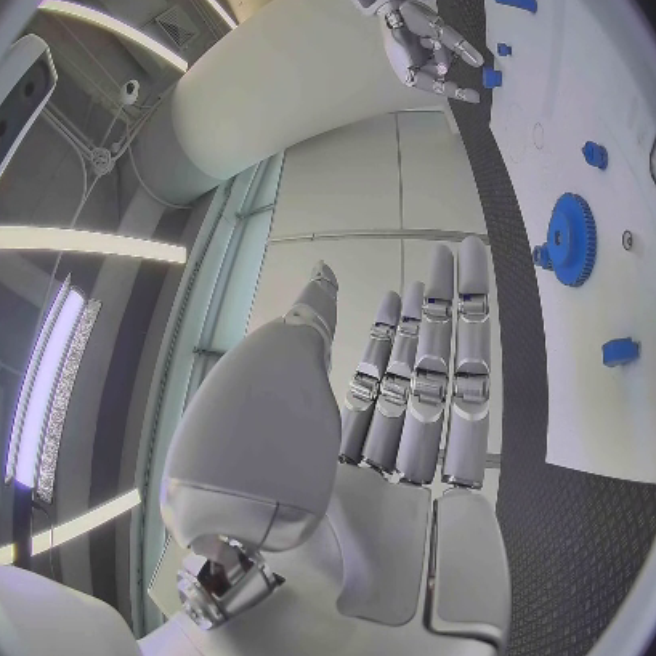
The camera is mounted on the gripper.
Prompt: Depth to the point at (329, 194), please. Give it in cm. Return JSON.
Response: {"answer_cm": 109.7}

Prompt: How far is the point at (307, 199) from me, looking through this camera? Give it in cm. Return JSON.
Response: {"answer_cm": 115.1}

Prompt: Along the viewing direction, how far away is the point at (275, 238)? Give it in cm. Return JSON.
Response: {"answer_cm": 118.4}

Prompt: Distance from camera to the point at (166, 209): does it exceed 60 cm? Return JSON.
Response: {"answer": true}

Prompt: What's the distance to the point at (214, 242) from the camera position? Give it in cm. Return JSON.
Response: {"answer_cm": 175.7}

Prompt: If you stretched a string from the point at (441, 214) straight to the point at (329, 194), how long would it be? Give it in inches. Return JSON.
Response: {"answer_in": 22.7}

